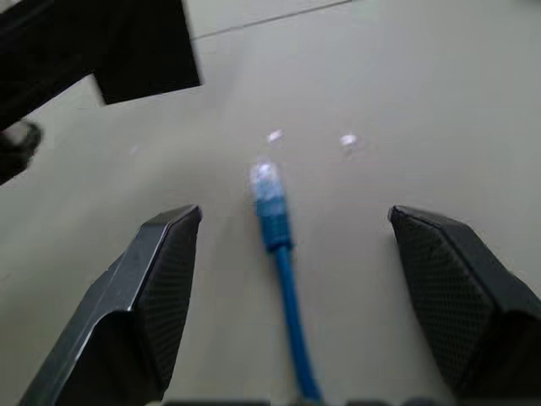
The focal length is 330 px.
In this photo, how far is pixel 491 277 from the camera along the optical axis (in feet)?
0.201

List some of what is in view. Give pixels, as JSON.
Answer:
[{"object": "cable", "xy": [284, 263]}]

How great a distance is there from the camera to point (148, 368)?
0.204ft

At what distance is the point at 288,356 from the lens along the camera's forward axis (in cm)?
8.8

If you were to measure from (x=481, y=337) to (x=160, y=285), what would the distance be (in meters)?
0.061

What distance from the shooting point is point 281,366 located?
88mm

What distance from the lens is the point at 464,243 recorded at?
0.069 metres

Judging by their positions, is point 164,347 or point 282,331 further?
point 282,331

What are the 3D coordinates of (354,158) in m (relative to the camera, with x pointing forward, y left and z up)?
(0.123, -0.032, 0.017)

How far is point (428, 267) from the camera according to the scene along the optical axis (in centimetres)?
7.7

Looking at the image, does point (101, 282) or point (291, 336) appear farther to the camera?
point (291, 336)

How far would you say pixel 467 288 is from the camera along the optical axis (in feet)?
0.206

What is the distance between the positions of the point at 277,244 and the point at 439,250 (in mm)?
48

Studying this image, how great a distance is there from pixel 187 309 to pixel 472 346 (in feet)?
0.199

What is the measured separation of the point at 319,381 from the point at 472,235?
0.050m

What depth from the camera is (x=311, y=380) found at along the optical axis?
0.081 m

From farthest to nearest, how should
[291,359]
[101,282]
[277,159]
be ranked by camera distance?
[277,159] → [291,359] → [101,282]

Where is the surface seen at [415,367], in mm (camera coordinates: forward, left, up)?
(80, -36, -40)
